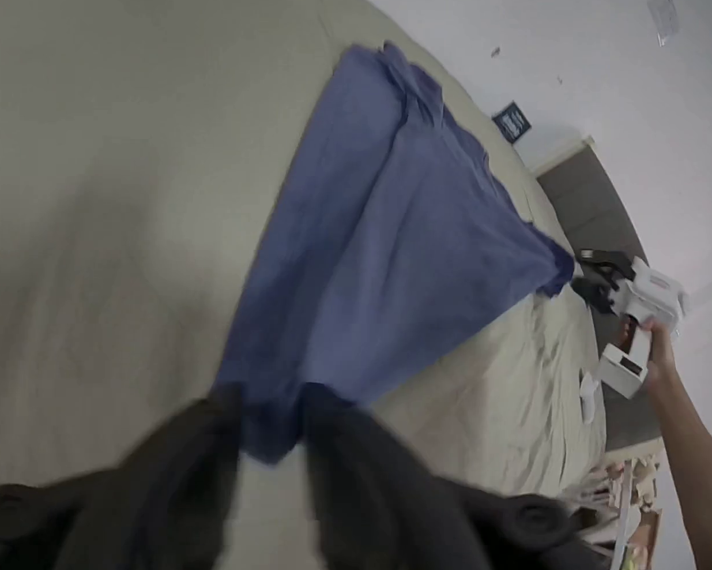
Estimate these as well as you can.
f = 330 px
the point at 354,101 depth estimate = 29.8 cm
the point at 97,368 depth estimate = 10.2 cm
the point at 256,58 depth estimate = 23.0 cm
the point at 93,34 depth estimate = 12.5 cm
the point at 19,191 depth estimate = 8.8 cm
